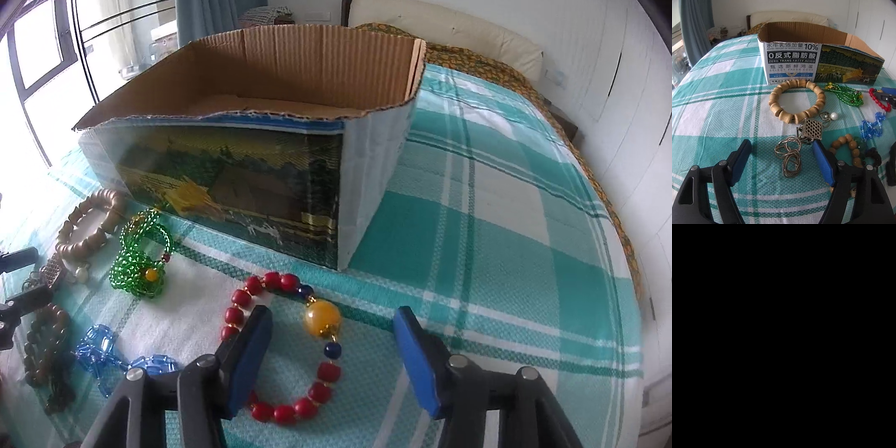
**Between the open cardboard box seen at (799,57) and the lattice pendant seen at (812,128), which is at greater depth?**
The open cardboard box.

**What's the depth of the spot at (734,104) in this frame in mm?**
159 millimeters.

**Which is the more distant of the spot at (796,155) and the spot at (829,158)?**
The spot at (796,155).

